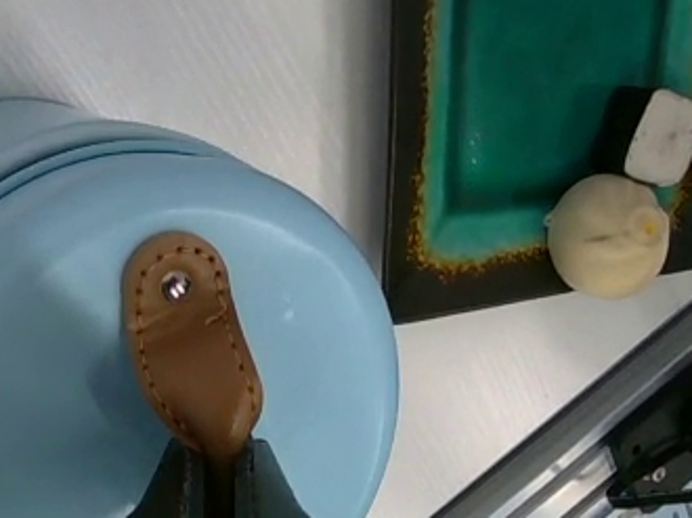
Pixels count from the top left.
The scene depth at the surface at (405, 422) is 416 mm.
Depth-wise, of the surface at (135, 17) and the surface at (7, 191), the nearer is the surface at (7, 191).
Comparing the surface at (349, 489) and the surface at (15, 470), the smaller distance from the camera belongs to the surface at (15, 470).
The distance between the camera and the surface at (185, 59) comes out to 321 mm.
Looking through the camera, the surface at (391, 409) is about 173 mm away.
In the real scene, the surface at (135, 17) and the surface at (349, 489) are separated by 211 mm, point to point.
